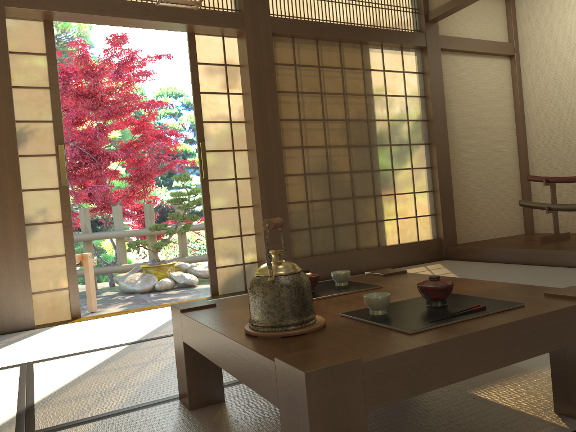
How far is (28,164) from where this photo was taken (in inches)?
143

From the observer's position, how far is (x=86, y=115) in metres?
6.86

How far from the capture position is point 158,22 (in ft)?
12.9

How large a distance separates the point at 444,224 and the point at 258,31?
2.69 m

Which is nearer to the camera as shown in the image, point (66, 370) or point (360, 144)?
point (66, 370)

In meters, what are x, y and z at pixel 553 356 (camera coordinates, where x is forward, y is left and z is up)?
(1.43, -0.76, -0.40)

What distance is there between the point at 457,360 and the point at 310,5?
4224 mm

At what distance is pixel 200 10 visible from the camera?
4.07 m

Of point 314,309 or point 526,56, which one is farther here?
point 526,56

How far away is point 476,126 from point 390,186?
1.41 m

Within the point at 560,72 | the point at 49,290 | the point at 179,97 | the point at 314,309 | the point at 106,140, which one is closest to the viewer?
the point at 314,309

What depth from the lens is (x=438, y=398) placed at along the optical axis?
1.62 metres

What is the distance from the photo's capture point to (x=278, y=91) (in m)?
4.46

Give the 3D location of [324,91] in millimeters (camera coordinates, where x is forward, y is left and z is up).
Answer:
(4697, -347, 1168)

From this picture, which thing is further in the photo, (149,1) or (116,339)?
(149,1)

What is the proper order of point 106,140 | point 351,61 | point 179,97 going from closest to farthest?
point 351,61
point 106,140
point 179,97

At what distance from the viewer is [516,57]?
5.81 meters

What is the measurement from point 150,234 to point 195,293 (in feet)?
5.55

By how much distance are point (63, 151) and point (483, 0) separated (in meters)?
4.80

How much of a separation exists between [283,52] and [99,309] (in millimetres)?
2916

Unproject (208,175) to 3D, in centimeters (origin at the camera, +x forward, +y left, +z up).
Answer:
(426, 68, 34)

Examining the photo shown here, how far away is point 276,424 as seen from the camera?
1536 mm

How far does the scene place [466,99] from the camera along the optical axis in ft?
18.1
